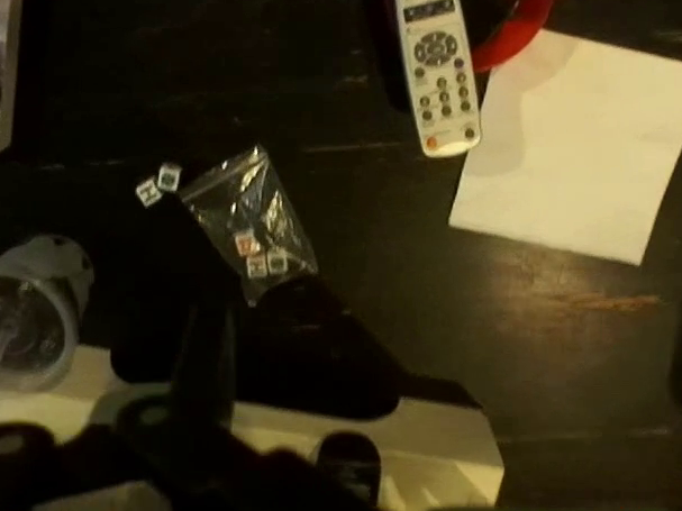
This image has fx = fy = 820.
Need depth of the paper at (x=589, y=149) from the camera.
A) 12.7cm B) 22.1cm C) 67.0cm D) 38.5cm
C
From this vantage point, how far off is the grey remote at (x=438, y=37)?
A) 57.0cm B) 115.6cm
A
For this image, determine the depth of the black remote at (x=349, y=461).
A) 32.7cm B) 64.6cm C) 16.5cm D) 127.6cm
B
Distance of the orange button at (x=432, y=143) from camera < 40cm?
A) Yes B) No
B
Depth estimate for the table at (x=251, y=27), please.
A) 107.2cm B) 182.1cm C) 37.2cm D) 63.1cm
D
